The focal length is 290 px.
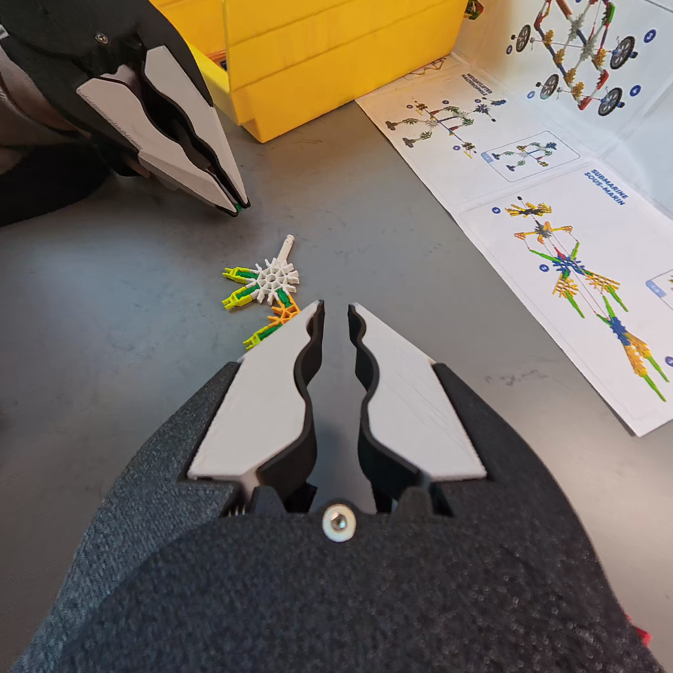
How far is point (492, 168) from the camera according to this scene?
0.26 meters

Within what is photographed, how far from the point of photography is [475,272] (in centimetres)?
21.1

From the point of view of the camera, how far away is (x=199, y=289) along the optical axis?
215 millimetres

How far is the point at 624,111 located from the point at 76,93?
39.2 centimetres

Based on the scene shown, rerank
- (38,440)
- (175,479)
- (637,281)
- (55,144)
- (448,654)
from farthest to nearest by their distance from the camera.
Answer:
1. (55,144)
2. (637,281)
3. (38,440)
4. (175,479)
5. (448,654)

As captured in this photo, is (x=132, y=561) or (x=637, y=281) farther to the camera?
(x=637, y=281)

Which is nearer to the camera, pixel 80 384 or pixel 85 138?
pixel 80 384

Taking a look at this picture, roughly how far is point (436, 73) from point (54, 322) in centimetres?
44.1

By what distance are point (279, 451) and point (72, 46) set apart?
0.833 feet

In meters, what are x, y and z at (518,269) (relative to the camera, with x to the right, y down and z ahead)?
(0.133, -0.049, 0.211)

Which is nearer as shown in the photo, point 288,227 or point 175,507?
point 175,507

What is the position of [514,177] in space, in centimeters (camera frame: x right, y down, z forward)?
(15.5, -13.8, 25.1)

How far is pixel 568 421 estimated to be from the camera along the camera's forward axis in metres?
0.17

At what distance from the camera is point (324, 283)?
0.21 m

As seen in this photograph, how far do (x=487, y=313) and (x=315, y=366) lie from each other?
139mm

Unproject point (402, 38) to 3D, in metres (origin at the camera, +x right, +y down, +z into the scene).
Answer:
(0.067, -0.297, 0.290)

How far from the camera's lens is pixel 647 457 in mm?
155

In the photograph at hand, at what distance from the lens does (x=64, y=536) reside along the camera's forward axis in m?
0.15

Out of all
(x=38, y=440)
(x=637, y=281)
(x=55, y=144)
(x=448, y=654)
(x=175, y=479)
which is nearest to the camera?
(x=448, y=654)

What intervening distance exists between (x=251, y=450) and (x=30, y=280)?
0.28 metres

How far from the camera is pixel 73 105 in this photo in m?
0.17

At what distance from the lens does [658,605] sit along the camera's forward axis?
0.13 meters

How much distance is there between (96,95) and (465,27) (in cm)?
38.3
